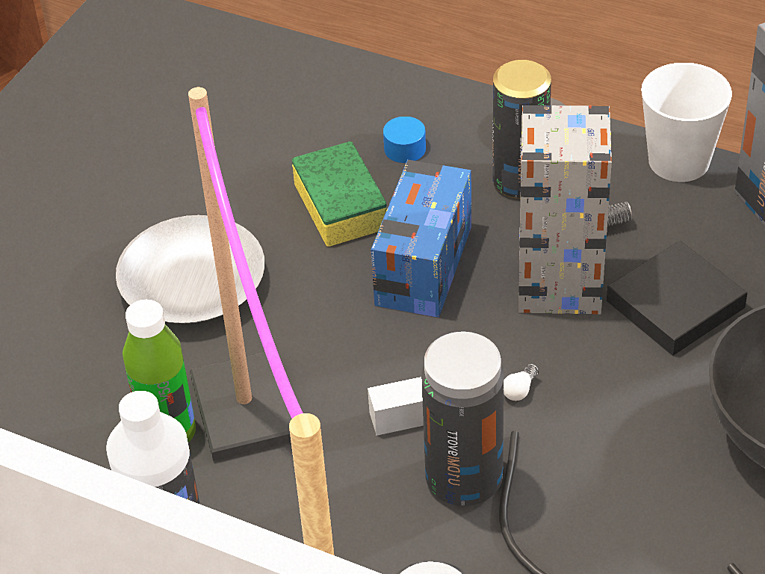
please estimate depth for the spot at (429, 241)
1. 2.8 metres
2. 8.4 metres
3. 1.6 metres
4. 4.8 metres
3
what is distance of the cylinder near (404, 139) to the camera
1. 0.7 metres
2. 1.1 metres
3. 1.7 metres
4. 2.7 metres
3
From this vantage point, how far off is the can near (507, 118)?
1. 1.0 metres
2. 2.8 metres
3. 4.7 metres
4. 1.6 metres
4
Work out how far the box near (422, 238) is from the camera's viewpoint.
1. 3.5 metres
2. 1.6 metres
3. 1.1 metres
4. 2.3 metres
2
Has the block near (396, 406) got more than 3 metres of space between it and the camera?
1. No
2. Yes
1
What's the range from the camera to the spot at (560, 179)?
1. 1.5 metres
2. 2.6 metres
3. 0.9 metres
1
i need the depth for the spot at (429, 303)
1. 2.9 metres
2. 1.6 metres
2
